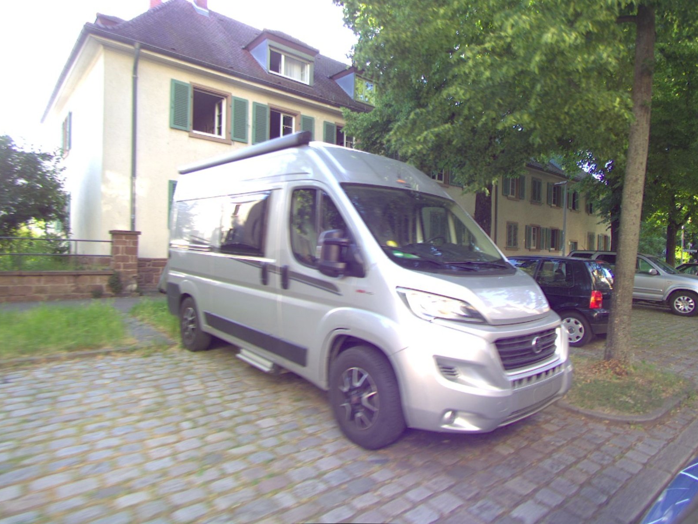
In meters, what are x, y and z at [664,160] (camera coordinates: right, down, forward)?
(10.21, -3.17, 14.05)

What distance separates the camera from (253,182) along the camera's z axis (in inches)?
183

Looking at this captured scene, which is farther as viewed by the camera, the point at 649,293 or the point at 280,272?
the point at 649,293

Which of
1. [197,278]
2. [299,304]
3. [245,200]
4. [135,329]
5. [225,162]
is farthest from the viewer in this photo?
[135,329]

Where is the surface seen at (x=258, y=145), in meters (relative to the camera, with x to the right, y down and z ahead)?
(-1.00, -1.23, 4.73)

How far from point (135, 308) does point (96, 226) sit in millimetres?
5252

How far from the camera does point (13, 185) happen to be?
10237 mm

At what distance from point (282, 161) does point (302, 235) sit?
2.35 ft

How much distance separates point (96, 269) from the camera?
9.92m

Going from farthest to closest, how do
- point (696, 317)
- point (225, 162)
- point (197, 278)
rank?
point (696, 317), point (197, 278), point (225, 162)

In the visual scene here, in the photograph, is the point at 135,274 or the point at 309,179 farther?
the point at 135,274

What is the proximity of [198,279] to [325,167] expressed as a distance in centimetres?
271

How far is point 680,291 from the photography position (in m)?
11.9

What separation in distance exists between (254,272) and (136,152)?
932 centimetres

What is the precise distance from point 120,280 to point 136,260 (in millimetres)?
606

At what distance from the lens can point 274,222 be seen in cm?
422

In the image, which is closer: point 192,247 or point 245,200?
point 245,200

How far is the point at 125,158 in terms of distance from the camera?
1167cm

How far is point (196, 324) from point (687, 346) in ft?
25.9

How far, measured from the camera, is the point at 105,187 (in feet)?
37.4

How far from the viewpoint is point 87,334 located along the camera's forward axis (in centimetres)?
556

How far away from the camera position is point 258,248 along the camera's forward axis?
4.45 metres

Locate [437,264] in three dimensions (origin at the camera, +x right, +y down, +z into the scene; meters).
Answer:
(0.69, 0.02, 3.40)
